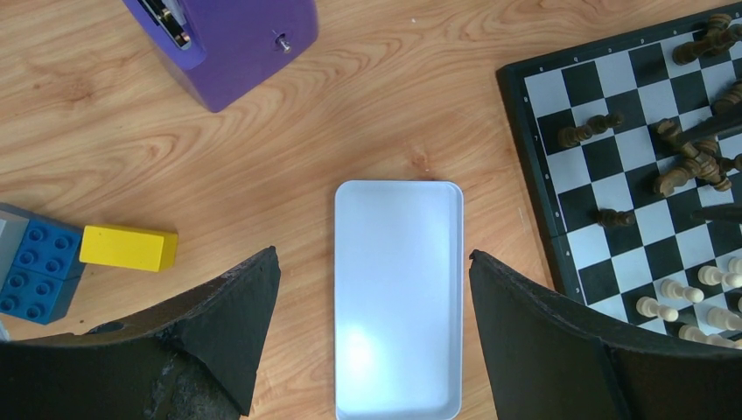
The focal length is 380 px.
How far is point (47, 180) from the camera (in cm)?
26.6
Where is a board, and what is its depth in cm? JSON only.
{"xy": [614, 74], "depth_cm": 30.8}
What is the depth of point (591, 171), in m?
0.307
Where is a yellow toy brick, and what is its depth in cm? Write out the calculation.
Pixel: (116, 245)
Endpoints: (126, 267), (131, 228)
Size in pixels = sqrt((131 - 126)^2 + (267 - 228)^2) = 39 px
Actual size: about 2.6 cm
Depth = focal length * actual size / size in pixels = 380 * 2.6 / 39 = 25.3 cm
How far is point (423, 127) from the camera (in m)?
0.303
